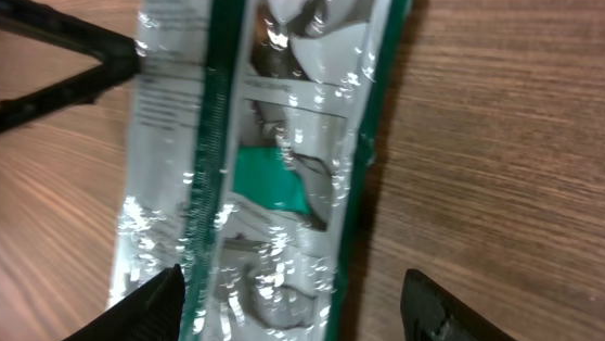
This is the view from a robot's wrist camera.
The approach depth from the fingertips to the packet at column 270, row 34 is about 6.2 cm.
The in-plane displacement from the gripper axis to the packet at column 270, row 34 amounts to 0.8 cm left and 5.9 cm up.
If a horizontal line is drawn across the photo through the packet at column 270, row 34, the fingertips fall below it.
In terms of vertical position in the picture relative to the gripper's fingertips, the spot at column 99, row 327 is further down.
